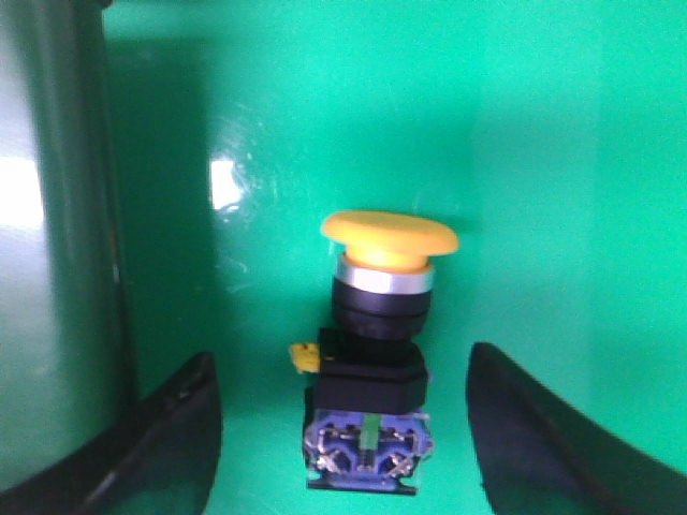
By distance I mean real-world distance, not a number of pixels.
**I'd like to know the distance between the point at <537, 118> and the point at <121, 87>. Round it.**
11 cm

**camera to the point at <561, 348> distance pls
Round it.**
16 cm

**The point at <389, 355> is it farther from camera than the point at <67, 106>?**
yep

**Camera-to-point at <537, 118> range? Round it.**
15 cm

**Note to self: check how much farther the point at <486, 225> is from the camera than the point at <71, 252>. Round it.**
5 cm

**Quick sanity check: the point at <121, 87> more than 30 cm out from the camera?**
nope

